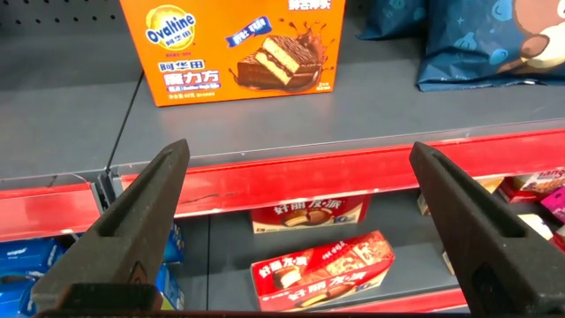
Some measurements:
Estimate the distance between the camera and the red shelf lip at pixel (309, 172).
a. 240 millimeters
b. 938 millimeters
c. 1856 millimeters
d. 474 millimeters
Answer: a.
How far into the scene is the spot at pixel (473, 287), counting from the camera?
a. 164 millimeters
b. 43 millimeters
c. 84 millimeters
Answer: c.
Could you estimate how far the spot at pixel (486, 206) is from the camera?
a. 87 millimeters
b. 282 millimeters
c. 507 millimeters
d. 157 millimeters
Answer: a.
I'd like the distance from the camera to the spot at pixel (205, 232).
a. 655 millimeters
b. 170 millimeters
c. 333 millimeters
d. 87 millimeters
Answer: a.
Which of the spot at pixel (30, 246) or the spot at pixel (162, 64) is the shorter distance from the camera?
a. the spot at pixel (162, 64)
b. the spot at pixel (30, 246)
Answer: a.
